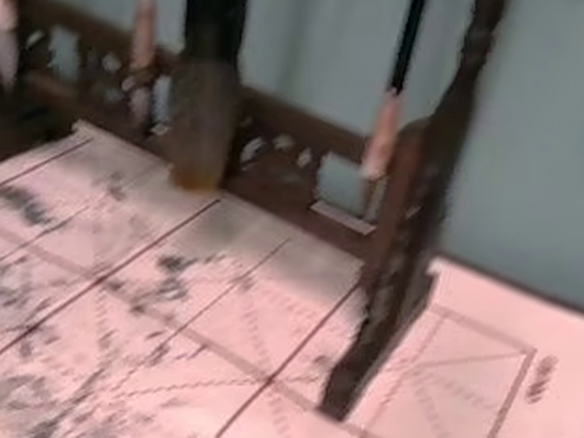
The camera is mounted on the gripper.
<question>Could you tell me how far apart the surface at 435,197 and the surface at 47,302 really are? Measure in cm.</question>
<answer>Around 18.8 cm.</answer>
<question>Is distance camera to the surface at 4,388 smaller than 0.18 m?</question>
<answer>No.</answer>
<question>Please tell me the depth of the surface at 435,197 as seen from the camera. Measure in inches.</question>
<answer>Around 11.9 in.</answer>
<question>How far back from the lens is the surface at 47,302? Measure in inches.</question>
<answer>Around 14.0 in.</answer>
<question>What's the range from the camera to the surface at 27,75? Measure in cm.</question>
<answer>Around 39.7 cm.</answer>
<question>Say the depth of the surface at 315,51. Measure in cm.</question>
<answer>Around 42.5 cm.</answer>
